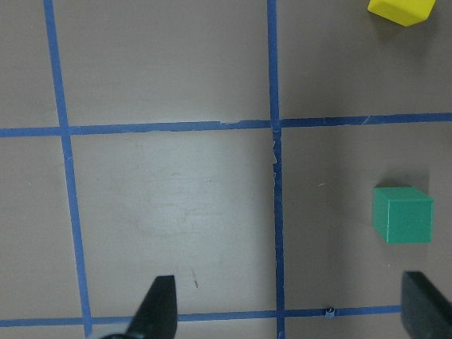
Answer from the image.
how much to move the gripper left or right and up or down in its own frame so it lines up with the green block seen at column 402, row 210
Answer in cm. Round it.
Right: 14cm / down: 3cm
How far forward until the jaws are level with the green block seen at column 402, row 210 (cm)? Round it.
23cm
